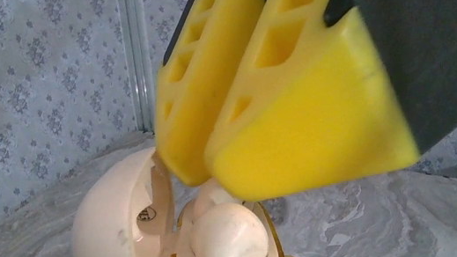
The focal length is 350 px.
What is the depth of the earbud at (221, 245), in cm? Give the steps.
True size ≈ 1.4 cm
Edges: (193, 250), (267, 237)
Apparent size = √((267 − 193)² + (250 − 237)²) = 75 px
Distance = focal length × true size ÷ apparent size = 350 × 1.4 ÷ 75 = 6.5 cm
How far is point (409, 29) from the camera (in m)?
0.061
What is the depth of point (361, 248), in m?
0.464
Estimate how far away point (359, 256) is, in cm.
45.1
